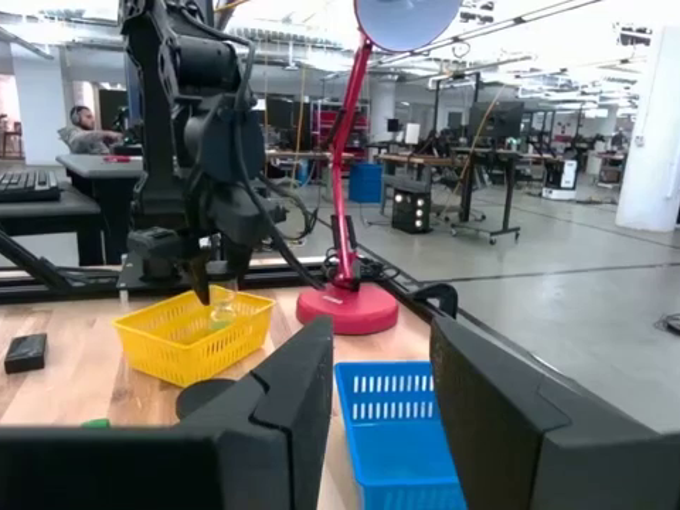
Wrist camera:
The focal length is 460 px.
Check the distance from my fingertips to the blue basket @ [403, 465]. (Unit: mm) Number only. 301
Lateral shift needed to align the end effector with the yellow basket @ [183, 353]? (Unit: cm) left: 16.1
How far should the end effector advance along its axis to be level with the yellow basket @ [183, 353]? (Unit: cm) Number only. 28.5
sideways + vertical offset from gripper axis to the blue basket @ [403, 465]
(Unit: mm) right: 40 and down: 229
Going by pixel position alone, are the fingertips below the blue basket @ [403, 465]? no
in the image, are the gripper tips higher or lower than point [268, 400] higher
